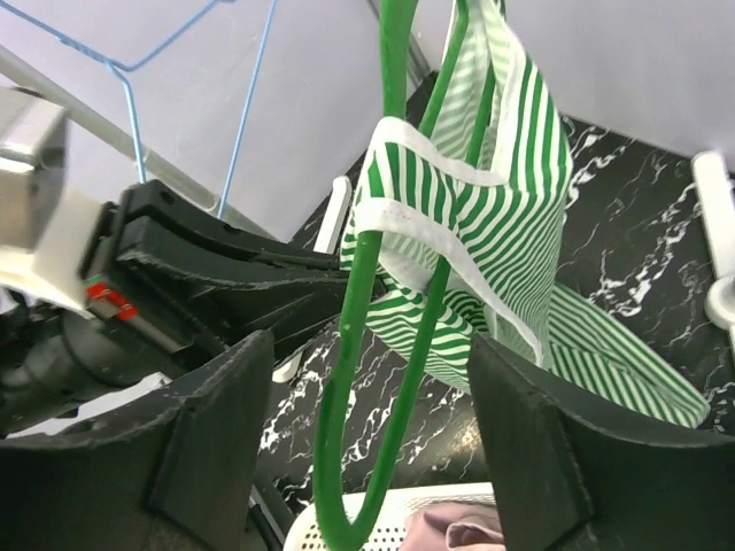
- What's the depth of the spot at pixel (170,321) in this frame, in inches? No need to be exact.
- Judging by eye, the spot at pixel (170,321) is 7 inches from the camera.
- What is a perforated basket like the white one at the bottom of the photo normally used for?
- Holding laundry or other household items
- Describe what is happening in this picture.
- A black robot gripper is holding a green and white striped cloth next to a green hanger-like loop. Below is a dark marble-patterned surface with white veins, and a white basket with holes holds some pinkish fabric. Blue wire, probably another hanger, is visible at the upper left.
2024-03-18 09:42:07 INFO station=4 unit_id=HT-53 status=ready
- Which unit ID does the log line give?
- HT-53
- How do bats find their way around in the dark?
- Many bats use echolocation, making calls and listening for the echoes.
